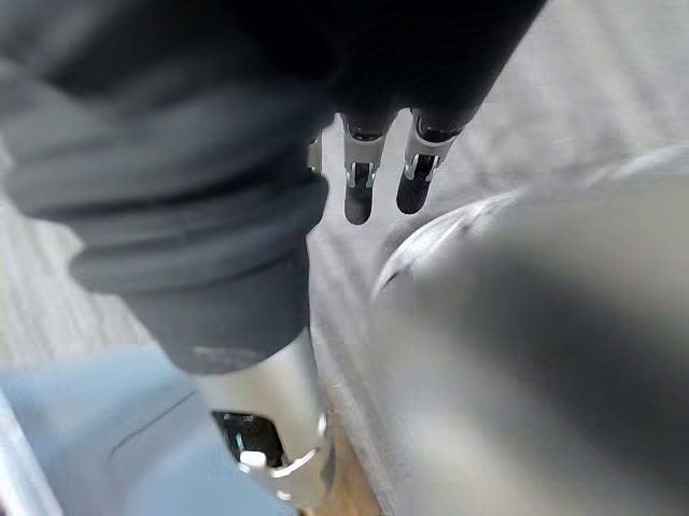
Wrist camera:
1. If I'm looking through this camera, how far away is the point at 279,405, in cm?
7.9 cm.
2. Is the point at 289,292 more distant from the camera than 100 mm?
No.
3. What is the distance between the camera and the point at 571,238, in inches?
6.7 in.
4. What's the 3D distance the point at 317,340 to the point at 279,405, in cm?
55.5 cm.
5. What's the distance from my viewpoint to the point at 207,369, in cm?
7.0 cm.
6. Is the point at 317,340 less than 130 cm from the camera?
Yes.
